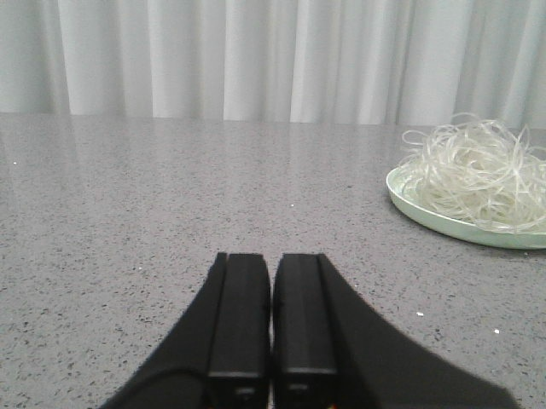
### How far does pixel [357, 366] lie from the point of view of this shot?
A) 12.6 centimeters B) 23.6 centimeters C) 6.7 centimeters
C

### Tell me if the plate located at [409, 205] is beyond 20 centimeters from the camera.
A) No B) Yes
B

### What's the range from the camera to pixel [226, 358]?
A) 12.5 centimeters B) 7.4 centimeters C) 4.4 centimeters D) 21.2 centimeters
B

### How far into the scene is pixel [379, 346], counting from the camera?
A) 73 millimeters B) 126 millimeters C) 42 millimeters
A

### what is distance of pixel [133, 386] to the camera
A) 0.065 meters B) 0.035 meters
A

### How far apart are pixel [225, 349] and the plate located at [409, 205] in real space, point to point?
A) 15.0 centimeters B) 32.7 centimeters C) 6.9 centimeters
B

